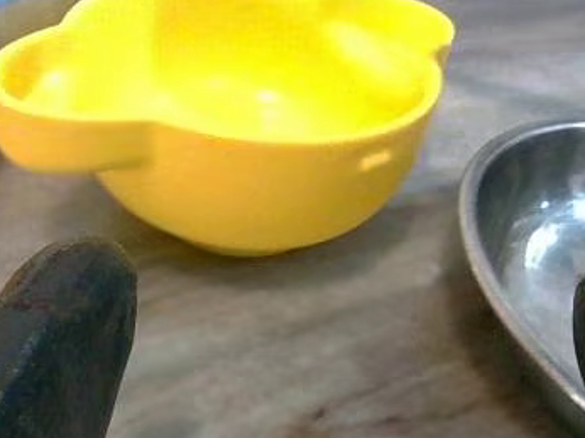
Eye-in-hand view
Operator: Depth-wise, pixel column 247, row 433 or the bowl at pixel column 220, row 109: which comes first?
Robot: pixel column 247, row 433
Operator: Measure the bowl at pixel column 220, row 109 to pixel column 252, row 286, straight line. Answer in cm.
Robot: 7.9 cm
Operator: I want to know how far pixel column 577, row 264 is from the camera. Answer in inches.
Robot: 8.0 in
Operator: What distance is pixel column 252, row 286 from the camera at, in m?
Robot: 0.183 m
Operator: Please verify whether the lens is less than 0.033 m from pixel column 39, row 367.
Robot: no
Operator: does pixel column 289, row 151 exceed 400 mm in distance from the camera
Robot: no
